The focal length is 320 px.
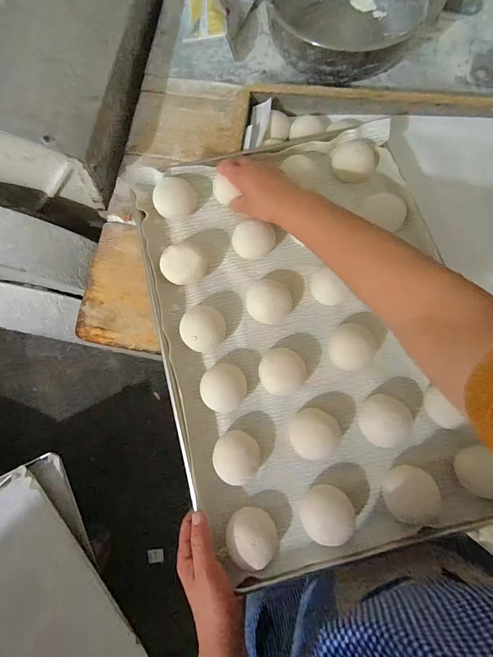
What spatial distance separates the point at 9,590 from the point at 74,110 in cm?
117.0

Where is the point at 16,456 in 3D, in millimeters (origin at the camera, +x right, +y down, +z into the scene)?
(-800, 431, 1129)

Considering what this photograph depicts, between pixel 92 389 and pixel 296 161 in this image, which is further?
pixel 92 389

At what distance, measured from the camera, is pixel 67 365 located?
127.0cm

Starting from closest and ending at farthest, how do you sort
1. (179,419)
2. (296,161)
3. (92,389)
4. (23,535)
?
(179,419) < (296,161) < (23,535) < (92,389)

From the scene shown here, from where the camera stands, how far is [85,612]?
0.92 metres

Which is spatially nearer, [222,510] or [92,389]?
[222,510]

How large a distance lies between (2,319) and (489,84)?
117.2 centimetres

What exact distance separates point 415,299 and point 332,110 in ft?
1.42

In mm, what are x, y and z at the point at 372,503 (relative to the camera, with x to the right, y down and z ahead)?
(155, 213, 452)

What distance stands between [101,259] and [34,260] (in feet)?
0.46

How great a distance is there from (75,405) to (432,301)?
4.316 ft

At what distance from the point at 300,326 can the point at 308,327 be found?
0.01 meters

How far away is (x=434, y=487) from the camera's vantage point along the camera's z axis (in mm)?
436

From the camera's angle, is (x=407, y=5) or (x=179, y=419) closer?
(x=179, y=419)

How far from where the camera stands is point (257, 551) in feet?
1.33

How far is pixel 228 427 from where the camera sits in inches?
18.17

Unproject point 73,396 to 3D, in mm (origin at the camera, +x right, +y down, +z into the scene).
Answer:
(-684, 253, 1269)

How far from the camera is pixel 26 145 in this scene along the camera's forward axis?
457mm

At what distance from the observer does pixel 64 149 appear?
0.45 metres

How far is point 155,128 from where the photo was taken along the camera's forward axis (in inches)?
22.94

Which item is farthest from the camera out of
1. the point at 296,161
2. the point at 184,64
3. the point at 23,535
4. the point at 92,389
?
the point at 92,389

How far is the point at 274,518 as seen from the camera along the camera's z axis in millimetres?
448
